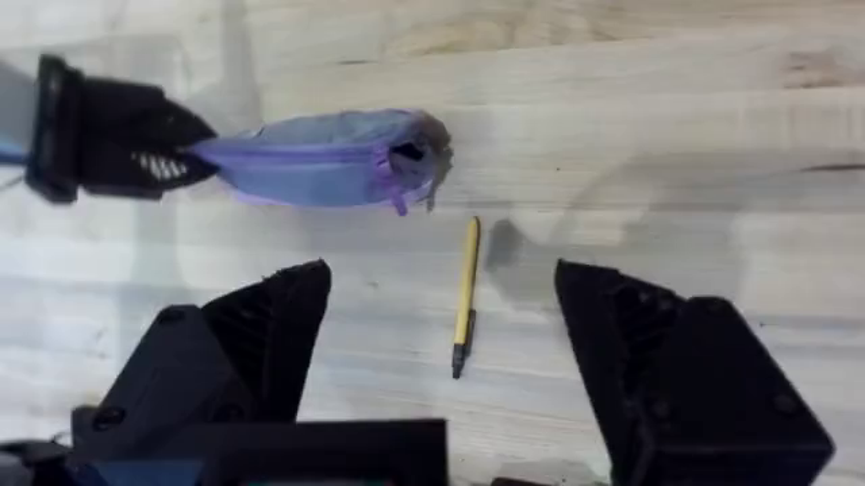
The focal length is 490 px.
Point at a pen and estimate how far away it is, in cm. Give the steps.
Location: (464, 332)
Endpoints: (458, 377), (477, 218)
Size in the image = √((477 - 458)² + (377 - 218)²) = 160 px
Actual size ≈ 14.6 cm
Distance = focal length · actual size / size in the image = 490 · 14.6 / 160 = 44.7 cm
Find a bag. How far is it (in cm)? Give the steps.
Location: (353, 157)
Endpoints: (198, 143), (437, 166)
Size in the image = √((437 - 198)² + (166 - 143)²) = 240 px
Actual size ≈ 19.6 cm
Distance = focal length · actual size / size in the image = 490 · 19.6 / 240 = 40.0 cm
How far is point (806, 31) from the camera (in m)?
0.361
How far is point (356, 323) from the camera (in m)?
0.481
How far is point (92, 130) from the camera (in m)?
0.366
